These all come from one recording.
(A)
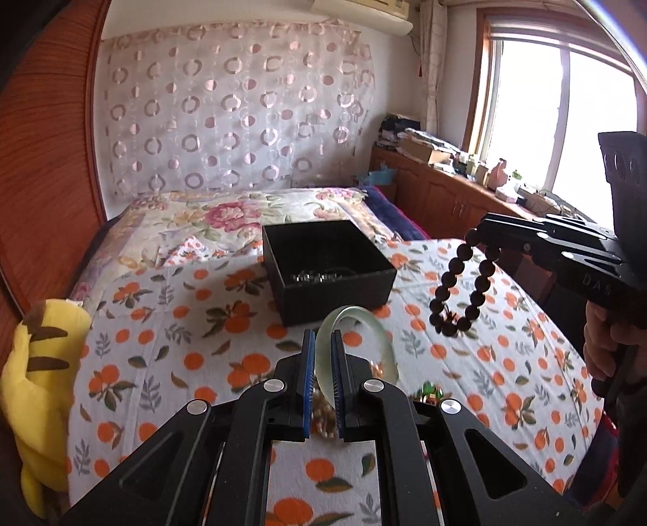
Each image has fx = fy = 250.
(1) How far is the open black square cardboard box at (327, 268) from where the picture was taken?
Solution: ~32.3 centimetres.
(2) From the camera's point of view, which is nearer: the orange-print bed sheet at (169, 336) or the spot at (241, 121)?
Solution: The orange-print bed sheet at (169, 336).
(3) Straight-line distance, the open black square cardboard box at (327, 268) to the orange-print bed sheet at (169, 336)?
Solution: ~21.0 centimetres.
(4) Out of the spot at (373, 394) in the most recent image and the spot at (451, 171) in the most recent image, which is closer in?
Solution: The spot at (373, 394) in the most recent image.
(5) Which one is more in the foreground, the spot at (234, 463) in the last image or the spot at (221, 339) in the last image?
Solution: The spot at (234, 463) in the last image.
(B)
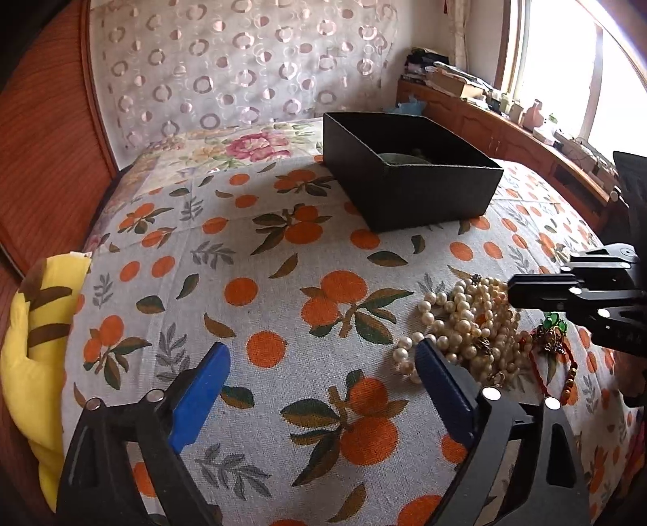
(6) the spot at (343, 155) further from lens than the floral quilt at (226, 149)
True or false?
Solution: False.
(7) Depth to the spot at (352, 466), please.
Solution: ~8.8 centimetres.
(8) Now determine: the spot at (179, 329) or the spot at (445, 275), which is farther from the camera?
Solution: The spot at (445, 275).
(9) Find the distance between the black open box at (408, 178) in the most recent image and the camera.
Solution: ~14.5 centimetres.
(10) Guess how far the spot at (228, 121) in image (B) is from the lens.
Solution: ~156.2 centimetres.
